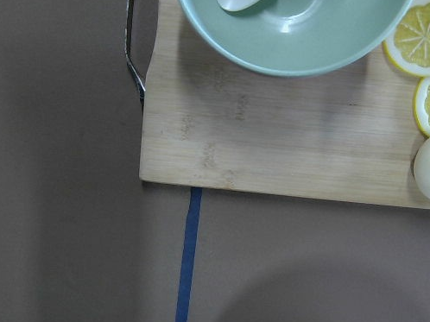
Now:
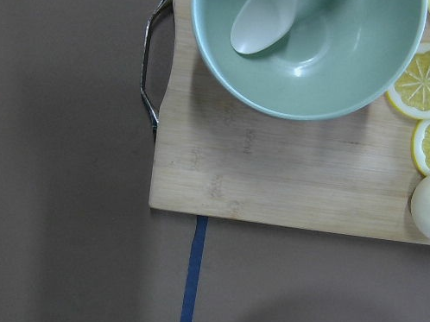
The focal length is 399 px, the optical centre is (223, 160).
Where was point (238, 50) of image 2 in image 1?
[225, 7]
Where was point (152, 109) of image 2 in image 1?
[138, 76]
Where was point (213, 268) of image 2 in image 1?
[209, 241]
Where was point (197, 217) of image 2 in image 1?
[191, 189]
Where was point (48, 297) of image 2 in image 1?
[41, 276]
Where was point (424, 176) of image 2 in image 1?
[427, 137]
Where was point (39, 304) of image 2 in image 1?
[32, 284]
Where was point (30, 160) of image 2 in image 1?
[14, 135]
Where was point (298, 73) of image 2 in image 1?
[290, 29]
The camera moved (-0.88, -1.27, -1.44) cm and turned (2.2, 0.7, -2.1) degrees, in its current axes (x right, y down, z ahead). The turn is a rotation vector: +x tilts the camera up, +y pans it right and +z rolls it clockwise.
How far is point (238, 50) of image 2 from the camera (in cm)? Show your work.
Match in image 1: (225, 7)
Lens distortion: small
Corrected for the turn = (225, 7) rotated by (-2.2, -0.7, 2.1) degrees = (225, 24)
Disparity in y = 24 − 50 = -26 px
Pixels from centre = 24 − 160 = -136 px
Depth = (focal length × move down − pixels from centre × move ahead) ÷ disparity = (399 × (-1.27) − (-136) × (-1.44)) ÷ (-26) = (-506.73 − 195.84) ÷ (-26) = -702.57 ÷ (-26) = 27.0 cm
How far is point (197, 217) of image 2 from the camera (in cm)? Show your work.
Match in image 1: (191, 189)
Lens distortion: small
Corrected for the turn = (191, 189) rotated by (-2.2, -0.7, 2.1) degrees = (185, 203)
Disparity in y = 203 − 217 = -14 px
Pixels from centre = 203 − 160 = 43 px
Depth = (focal length × move down − pixels from centre × move ahead) ÷ disparity = (399 × (-1.27) − 43 × (-1.44)) ÷ (-14) = (-506.73 − (-61.92)) ÷ (-14) = -444.81 ÷ (-14) = 31.8 cm
